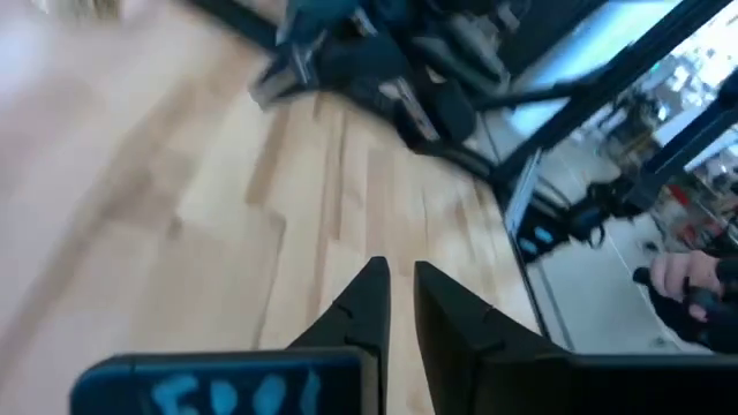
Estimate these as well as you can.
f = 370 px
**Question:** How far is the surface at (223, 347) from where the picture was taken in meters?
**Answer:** 0.244 m

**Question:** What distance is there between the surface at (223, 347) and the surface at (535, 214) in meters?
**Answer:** 0.636 m

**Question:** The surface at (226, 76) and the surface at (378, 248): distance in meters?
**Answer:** 0.264 m

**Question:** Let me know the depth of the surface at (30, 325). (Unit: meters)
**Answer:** 0.196 m

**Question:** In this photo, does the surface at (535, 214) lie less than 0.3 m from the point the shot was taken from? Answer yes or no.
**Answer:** No

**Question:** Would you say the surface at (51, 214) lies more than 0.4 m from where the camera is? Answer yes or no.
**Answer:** No

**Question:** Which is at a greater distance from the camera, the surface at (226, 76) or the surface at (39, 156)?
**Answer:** The surface at (226, 76)

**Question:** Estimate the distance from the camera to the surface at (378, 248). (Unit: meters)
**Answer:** 0.398 m

